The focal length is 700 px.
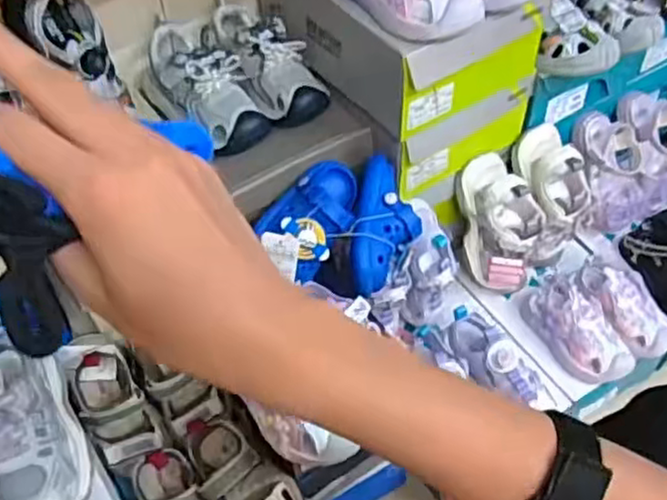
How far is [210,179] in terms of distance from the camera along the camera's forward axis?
0.30 m

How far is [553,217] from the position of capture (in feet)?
3.26

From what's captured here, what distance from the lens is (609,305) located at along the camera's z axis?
993 mm

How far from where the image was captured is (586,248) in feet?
3.53

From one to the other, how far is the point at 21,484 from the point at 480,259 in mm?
678

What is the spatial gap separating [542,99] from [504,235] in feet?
0.66

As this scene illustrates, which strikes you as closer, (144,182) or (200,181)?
(144,182)

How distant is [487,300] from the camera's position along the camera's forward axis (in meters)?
1.04

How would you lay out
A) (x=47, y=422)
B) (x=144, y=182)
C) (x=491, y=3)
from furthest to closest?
(x=491, y=3), (x=47, y=422), (x=144, y=182)

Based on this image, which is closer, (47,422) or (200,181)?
(200,181)

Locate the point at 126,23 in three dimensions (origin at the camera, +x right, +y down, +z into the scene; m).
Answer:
(-0.259, -0.283, 0.914)

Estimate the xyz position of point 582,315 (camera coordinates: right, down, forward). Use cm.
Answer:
(34.8, 9.3, 95.9)

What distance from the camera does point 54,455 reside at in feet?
2.08

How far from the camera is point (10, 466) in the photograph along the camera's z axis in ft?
2.01

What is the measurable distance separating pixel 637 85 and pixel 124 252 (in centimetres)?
111.0

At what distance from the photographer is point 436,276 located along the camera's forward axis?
93.9 centimetres

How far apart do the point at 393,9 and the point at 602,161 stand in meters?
0.46

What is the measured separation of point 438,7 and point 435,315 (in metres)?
0.43

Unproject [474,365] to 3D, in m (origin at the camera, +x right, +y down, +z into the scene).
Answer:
(0.191, 0.157, 0.924)

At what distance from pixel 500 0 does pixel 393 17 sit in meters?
0.12

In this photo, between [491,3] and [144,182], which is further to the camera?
[491,3]

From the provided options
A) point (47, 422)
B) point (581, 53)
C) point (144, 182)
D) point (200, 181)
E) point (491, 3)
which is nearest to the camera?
point (144, 182)

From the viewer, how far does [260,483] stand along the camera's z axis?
78.4 cm
